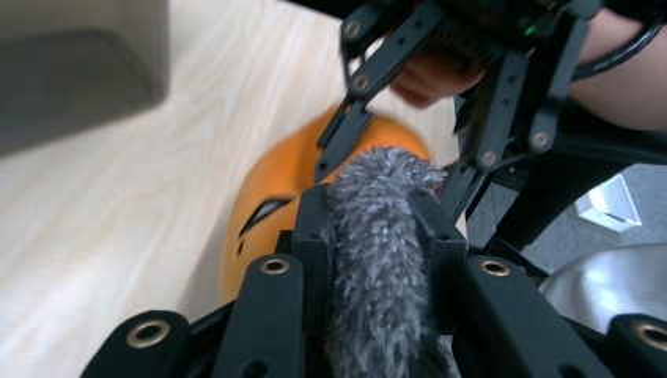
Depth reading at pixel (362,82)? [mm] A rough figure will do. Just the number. 137
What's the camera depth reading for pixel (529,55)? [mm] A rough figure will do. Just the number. 138
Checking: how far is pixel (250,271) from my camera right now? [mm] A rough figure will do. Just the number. 70
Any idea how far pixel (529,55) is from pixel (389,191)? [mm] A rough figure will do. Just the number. 99
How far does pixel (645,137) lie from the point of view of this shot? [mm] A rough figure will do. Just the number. 361
